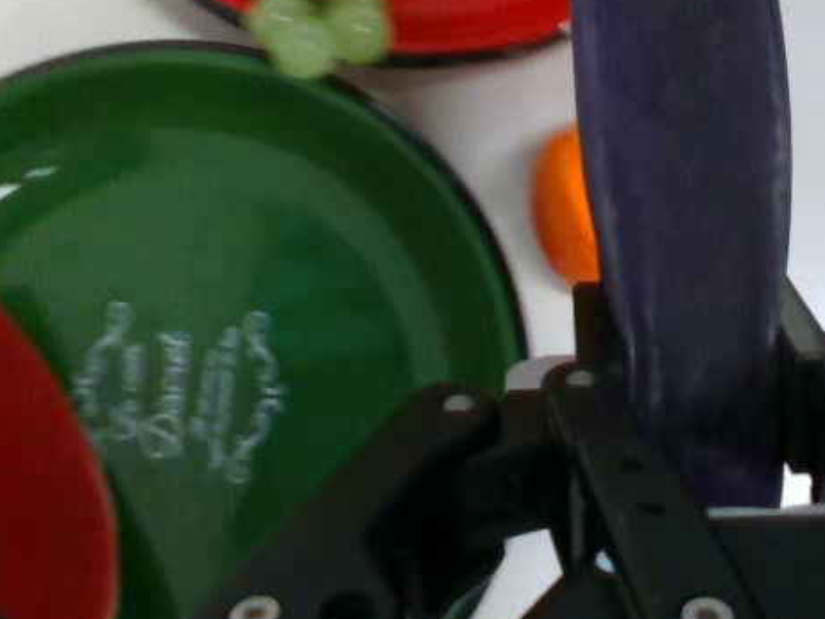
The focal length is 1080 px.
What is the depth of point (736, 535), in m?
0.117
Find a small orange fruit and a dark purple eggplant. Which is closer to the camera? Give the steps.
Small orange fruit: pixel (562, 208), depth ~ 32.2 cm
Dark purple eggplant: pixel (684, 127), depth ~ 16.5 cm
Compare the depths: 16.5 < 32.2
Answer: dark purple eggplant
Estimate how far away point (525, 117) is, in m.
0.370
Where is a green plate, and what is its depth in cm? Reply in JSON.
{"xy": [276, 324], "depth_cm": 34.9}
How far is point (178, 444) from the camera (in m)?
0.342
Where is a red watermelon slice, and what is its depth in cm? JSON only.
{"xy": [8, 483], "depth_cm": 29.5}
